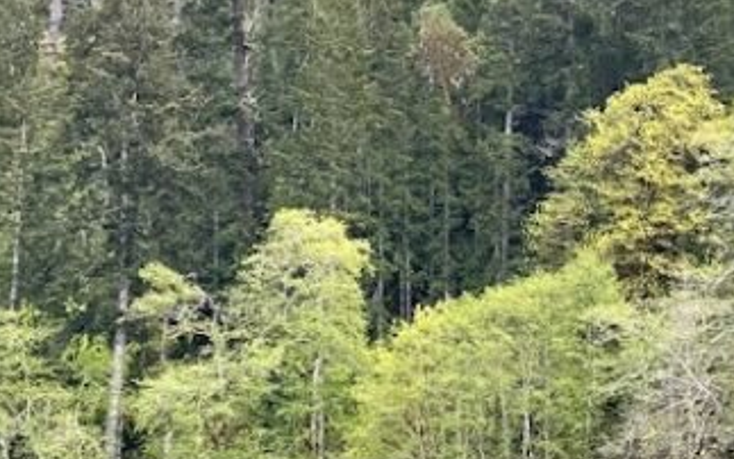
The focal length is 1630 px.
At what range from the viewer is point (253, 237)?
2629 inches

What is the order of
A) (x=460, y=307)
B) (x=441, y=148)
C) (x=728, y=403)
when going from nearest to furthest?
1. (x=728, y=403)
2. (x=460, y=307)
3. (x=441, y=148)

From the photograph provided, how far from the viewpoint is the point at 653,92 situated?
5851 cm

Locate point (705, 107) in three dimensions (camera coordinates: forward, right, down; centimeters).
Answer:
(5852, 1216, -436)

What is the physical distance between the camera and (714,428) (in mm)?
44736

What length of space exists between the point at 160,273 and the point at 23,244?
8630 mm

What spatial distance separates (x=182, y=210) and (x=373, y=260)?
7968 millimetres

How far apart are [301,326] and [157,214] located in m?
8.64

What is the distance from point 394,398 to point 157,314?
10.6 metres

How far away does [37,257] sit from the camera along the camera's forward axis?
65.0 metres

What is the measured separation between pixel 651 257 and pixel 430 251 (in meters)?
13.5

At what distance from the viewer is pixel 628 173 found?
5733 centimetres

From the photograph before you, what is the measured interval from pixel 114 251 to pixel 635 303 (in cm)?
2053

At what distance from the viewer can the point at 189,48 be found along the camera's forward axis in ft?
256

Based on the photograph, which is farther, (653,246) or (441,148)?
(441,148)

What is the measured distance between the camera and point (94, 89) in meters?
64.6

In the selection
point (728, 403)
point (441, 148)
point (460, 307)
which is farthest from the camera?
point (441, 148)

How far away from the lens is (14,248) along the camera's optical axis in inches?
2612

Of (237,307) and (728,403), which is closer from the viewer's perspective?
(728,403)

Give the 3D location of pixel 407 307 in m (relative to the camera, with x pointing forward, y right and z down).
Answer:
(67.53, 1.70, 3.26)

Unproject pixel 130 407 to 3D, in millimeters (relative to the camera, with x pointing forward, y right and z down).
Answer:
(60405, -8782, 6632)

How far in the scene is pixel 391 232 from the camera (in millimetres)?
67872

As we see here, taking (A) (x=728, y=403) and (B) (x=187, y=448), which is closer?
(A) (x=728, y=403)
